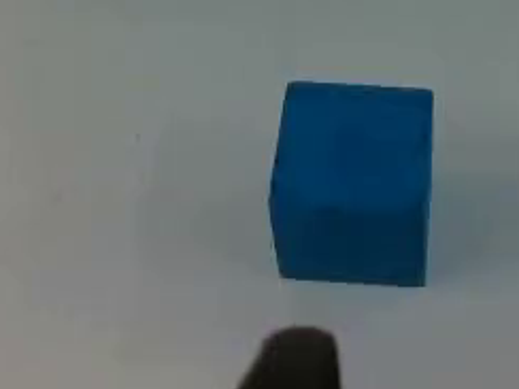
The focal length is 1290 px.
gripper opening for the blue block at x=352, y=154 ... 50 millimeters
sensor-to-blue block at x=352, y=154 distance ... 415 millimeters
